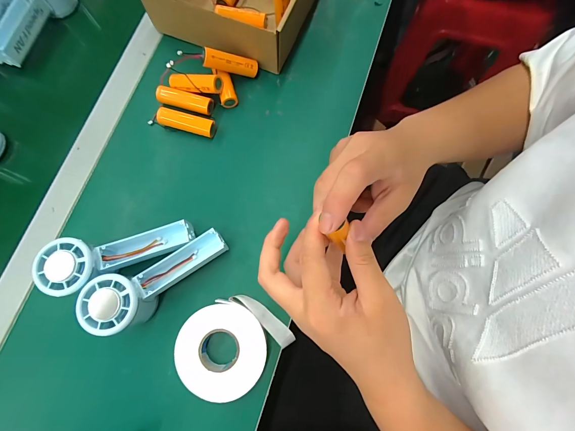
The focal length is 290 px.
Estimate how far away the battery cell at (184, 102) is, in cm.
38.3
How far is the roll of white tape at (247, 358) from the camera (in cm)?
31.6
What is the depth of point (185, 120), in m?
0.37
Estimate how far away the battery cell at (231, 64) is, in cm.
37.5
